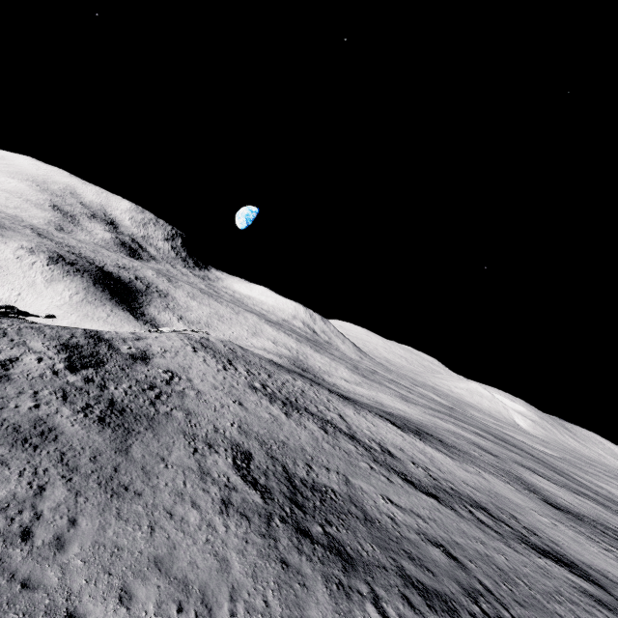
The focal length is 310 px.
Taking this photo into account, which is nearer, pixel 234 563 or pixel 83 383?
pixel 234 563

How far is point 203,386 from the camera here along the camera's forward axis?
24.7m

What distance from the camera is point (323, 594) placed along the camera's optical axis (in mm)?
9477

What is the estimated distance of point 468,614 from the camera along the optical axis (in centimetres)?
1126

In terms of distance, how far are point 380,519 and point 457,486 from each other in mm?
16400

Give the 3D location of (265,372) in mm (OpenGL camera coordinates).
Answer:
(-5652, -8136, -39750)

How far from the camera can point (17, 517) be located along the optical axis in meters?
7.99

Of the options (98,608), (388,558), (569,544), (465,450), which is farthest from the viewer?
(465,450)

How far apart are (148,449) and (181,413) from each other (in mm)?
4835

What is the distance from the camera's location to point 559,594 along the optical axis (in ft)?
51.6

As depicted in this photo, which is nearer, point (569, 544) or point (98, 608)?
point (98, 608)

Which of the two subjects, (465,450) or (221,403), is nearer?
(221,403)

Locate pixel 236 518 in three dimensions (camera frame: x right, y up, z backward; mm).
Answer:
(-2684, -7696, -11375)

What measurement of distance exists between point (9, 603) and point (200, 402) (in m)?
15.4

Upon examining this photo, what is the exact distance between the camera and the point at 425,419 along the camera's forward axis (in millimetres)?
75625

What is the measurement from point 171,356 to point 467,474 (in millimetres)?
33775

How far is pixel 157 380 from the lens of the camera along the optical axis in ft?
71.5

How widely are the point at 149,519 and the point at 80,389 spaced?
980cm

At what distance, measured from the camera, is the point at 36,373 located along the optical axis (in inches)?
625

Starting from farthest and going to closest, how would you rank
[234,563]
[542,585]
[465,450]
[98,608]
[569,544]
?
[465,450] > [569,544] > [542,585] > [234,563] > [98,608]

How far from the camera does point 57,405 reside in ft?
46.1

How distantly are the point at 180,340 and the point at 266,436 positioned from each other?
70.0ft

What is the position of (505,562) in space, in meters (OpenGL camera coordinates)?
(10.67, -13.77, -16.78)
